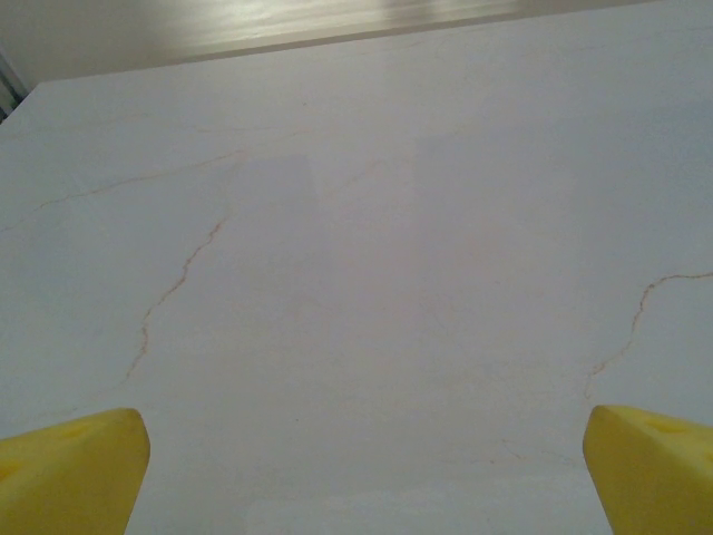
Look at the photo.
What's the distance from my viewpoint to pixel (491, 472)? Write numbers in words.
Fourteen centimetres.
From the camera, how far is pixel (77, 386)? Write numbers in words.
Nineteen centimetres.
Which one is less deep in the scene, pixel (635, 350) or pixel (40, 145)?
Pixel (635, 350).
